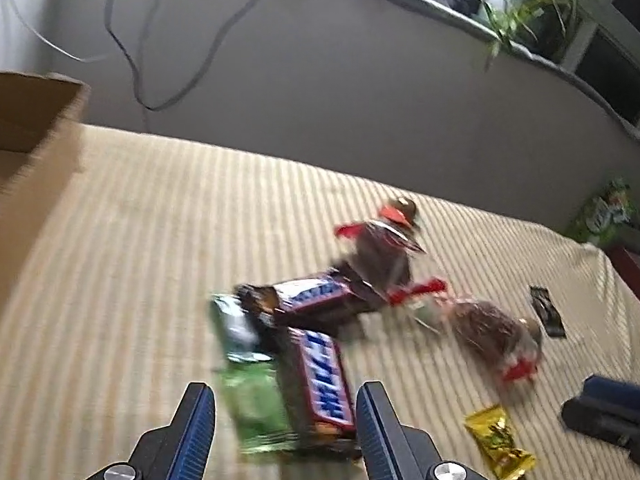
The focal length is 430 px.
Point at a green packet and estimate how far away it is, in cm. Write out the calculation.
Position in the image: (251, 391)
Opposite edges: (232, 415), (283, 400)
Size in the image = √((283 - 232)² + (415 - 400)²) = 53 px
Real size ≈ 2.4 cm
Depth = focal length · real size / size in the image = 430 · 2.4 / 53 = 19.5 cm
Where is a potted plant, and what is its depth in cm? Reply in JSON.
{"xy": [528, 4], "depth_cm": 51.3}
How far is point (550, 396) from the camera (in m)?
0.256
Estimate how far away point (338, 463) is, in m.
0.180
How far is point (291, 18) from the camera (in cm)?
55.0
